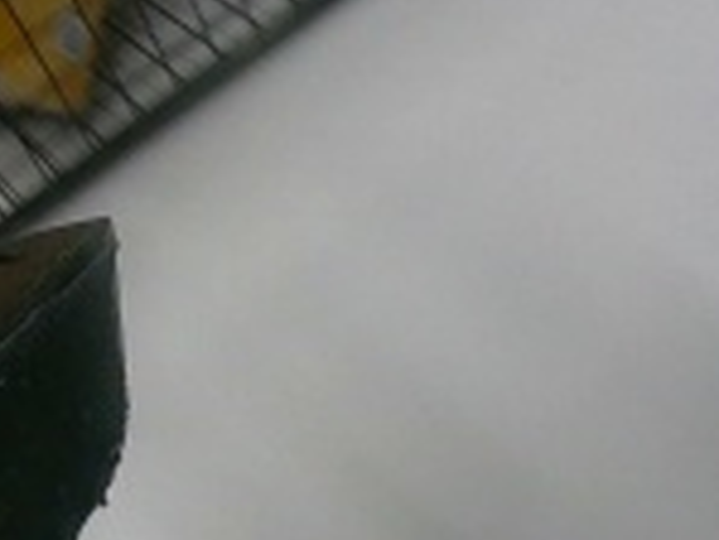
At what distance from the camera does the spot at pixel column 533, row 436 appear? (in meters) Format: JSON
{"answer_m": 0.20}
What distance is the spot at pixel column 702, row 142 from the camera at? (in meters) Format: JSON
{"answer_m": 0.23}
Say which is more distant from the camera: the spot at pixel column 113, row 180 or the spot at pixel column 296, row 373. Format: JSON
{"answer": "spot at pixel column 113, row 180"}
